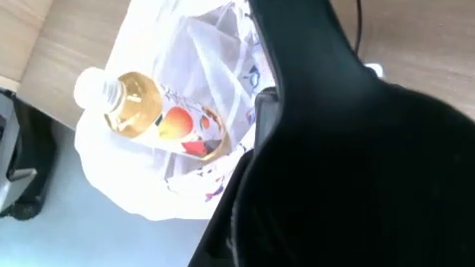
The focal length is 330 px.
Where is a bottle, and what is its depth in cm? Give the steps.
Pixel: (152, 116)
Edge pixels: (138, 141), (165, 87)
Apparent size = √((165 - 138)² + (141 - 87)²) = 60 px
True size ≈ 6.4 cm
Distance = focal length · true size / apparent size = 330 · 6.4 / 60 = 35.2 cm
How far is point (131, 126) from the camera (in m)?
0.321
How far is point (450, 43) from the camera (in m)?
0.337
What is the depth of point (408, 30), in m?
0.358
